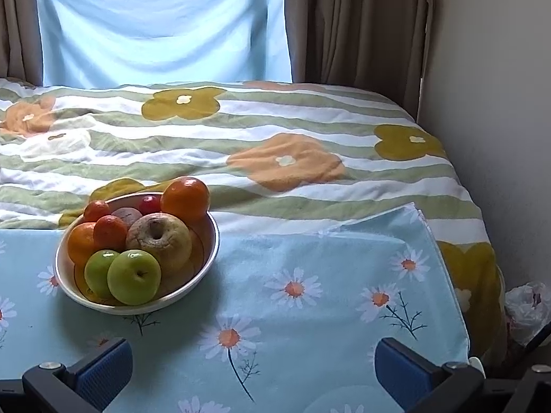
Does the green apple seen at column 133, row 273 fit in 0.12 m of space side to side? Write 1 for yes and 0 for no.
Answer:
1
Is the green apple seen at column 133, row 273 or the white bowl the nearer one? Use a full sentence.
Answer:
Checking the green apple seen at column 133, row 273 against the white bowl, the one with less depth is the green apple.
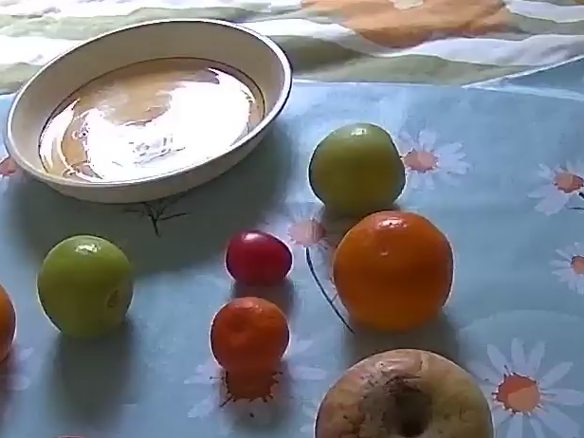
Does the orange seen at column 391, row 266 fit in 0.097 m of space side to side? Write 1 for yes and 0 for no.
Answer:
1
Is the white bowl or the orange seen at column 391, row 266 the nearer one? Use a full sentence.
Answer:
Checking the white bowl against the orange seen at column 391, row 266, the one with less depth is the orange.
